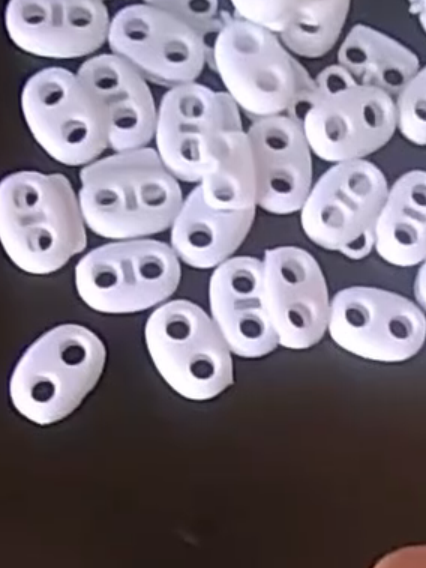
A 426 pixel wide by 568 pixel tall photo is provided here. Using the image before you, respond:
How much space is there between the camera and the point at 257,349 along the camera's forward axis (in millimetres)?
218

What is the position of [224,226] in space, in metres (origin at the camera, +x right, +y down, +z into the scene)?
(0.003, -0.013, 0.223)

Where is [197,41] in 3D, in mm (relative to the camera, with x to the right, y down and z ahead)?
(-3, -55, 236)

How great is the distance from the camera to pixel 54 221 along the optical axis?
220 mm

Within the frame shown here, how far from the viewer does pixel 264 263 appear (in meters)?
0.220

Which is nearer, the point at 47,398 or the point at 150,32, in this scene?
the point at 47,398

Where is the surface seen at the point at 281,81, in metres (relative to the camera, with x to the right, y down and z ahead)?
(0.016, -0.045, 0.232)

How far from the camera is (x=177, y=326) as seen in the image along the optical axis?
0.714ft

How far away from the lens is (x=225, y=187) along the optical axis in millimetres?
223

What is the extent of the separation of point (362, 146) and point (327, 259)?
0.028 metres

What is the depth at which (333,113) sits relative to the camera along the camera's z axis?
228mm

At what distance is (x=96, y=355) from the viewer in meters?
0.214

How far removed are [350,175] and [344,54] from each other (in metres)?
0.032

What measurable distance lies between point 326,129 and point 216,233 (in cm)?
3.5

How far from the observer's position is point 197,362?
216mm

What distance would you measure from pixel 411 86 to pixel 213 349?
78 mm

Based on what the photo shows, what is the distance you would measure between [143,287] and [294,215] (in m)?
0.039

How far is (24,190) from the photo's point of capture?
0.223 meters

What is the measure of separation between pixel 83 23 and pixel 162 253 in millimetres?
57
